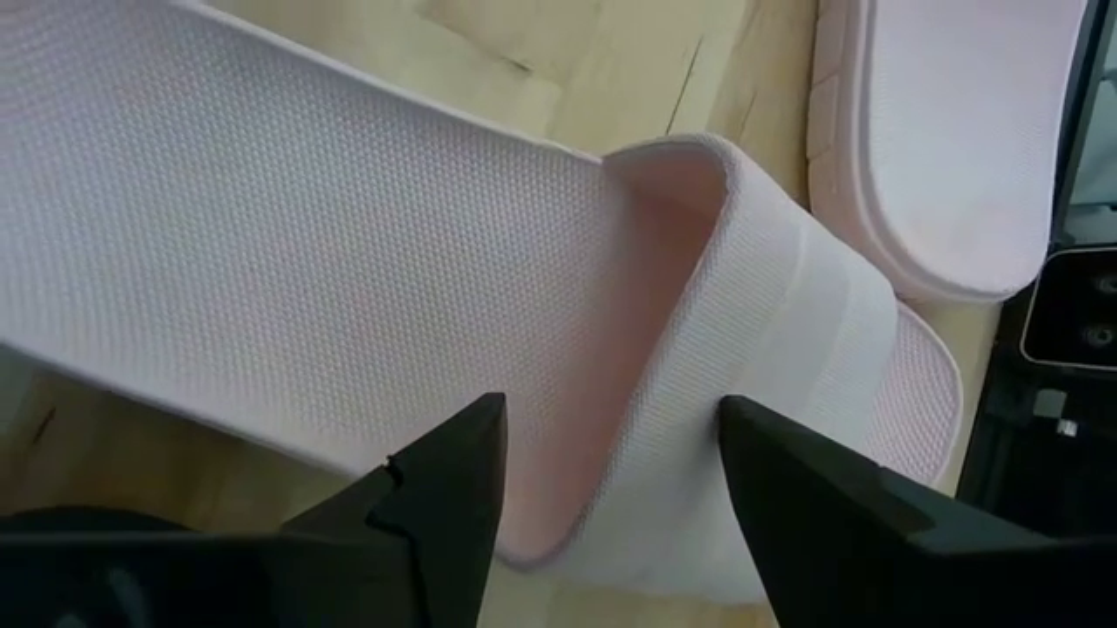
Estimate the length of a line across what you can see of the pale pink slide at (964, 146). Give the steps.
Actual size ~ 8.2 cm
Opposite edges: (809, 134), (1054, 154)
Size in the image = sqrt((1054 - 809)**2 + (154 - 134)**2) = 246 px
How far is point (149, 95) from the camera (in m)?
0.106
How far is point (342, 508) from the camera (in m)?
0.062
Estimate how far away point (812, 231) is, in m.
0.114
